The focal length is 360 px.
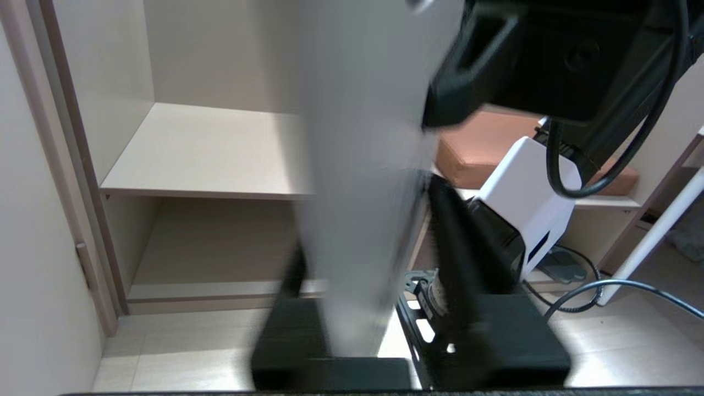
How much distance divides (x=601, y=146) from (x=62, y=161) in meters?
0.768

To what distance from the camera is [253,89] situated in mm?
1062

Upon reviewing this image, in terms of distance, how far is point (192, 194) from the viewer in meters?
0.763

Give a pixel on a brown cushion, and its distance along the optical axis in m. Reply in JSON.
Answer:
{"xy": [483, 149], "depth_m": 1.119}

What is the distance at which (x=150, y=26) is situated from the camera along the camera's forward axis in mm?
923

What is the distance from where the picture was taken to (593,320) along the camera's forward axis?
1.305 m

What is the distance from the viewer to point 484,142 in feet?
3.805

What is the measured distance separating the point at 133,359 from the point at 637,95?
1.033 m

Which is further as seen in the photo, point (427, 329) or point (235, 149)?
point (235, 149)

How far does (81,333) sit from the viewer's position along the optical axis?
27.97 inches

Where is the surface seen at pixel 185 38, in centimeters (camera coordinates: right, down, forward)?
(-45.2, -45.0, 95.4)

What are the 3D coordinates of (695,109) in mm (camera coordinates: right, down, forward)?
(1054, -295, 1085)

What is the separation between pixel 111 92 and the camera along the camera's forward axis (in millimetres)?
734

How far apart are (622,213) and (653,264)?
0.584 m

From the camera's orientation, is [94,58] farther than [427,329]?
Yes

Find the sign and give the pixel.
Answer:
(363, 165)

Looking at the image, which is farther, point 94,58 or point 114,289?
point 114,289

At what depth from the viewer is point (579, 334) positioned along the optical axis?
48.46 inches

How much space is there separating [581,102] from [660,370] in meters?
1.536
